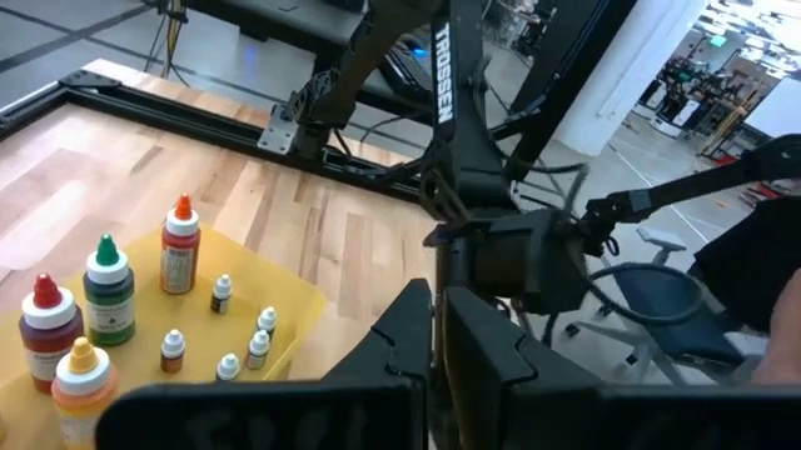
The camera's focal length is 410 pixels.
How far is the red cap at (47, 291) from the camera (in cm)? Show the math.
Physical size: about 2.3 cm
Edge pixels: (47, 275), (47, 308)
Size in pixels = 308 - 275 = 33 px
Distance = focal length * physical size / size in pixels = 410 * 2.3 / 33 = 28.6 cm
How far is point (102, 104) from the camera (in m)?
0.62
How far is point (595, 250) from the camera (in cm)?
86.3
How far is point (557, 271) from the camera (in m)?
0.30
